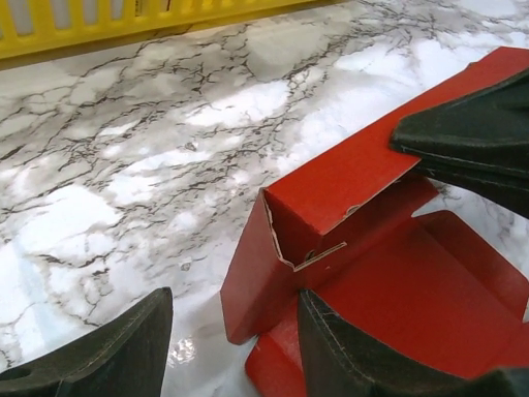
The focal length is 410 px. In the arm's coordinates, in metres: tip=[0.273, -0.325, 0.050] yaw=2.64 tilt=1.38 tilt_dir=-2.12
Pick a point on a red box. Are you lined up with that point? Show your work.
Red box: pixel (430, 287)
Going straight down, the gripper lands at: (233, 300)
Error right in the picture ≈ 0.110 m
Error up in the picture ≈ 0.027 m
Picture right, in the arm's axes = (cos(yaw), sin(yaw)) = (cos(2.64), sin(2.64)) = (-0.877, 0.481)
Picture up, in the arm's axes = (-sin(yaw), cos(yaw)) = (-0.481, -0.877)
Move = error right * picture right + error up * picture up = 0.110 * (-0.877, 0.481) + 0.027 * (-0.481, -0.877) = (-0.109, 0.029) m
Goal = tip + move = (0.273, -0.325) + (-0.109, 0.029) = (0.164, -0.296) m
Distance to move = sqrt((-0.109)^2 + 0.029^2) = 0.113 m
Lined up (within 0.02 m)? 0.113 >= 0.02, so no
